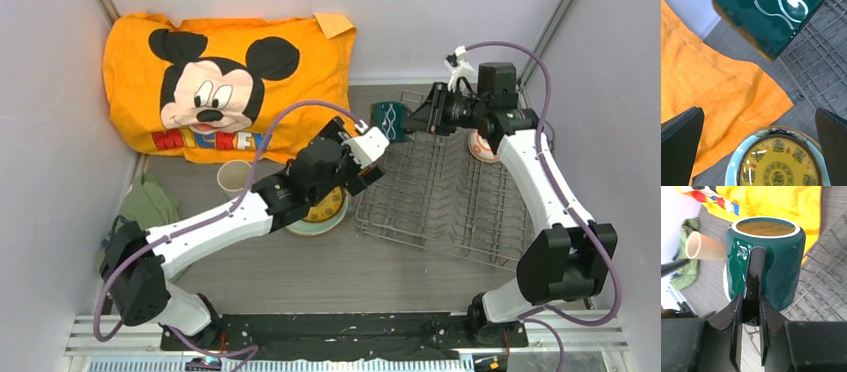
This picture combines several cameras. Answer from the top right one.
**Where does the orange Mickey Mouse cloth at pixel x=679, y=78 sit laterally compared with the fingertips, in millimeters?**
left 152 mm

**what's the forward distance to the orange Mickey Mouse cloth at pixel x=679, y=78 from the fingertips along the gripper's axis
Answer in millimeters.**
roughly 165 mm

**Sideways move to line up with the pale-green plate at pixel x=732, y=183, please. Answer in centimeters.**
left 5.4 cm

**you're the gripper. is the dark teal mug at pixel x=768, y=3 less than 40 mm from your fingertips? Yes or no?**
no

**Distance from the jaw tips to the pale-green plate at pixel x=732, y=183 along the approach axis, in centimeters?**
roughly 1.3 cm

